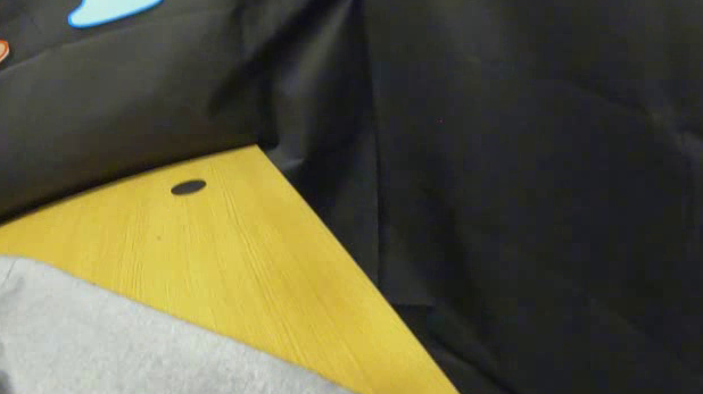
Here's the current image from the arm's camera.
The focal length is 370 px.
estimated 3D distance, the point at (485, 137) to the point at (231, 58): 506 millimetres
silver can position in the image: Not in this picture
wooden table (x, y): (226, 248)
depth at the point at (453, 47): 646 millimetres
